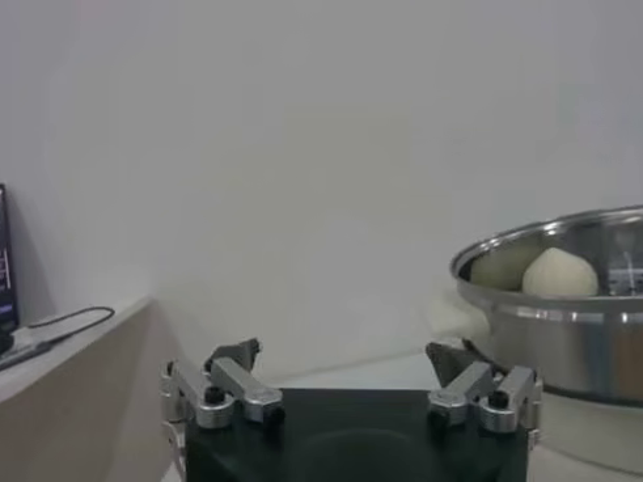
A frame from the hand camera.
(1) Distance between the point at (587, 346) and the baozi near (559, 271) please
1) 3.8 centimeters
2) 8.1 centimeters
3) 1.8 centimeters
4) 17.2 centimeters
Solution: 4)
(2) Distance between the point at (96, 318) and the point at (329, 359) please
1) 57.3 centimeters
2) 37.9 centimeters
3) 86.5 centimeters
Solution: 2)
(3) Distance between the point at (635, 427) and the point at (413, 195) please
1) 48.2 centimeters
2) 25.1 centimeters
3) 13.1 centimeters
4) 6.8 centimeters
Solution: 1)
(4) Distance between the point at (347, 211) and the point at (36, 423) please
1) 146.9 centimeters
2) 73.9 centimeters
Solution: 2)
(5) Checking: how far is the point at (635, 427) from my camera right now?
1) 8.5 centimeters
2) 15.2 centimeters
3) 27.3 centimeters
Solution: 3)
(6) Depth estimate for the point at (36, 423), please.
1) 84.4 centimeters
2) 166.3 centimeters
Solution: 1)
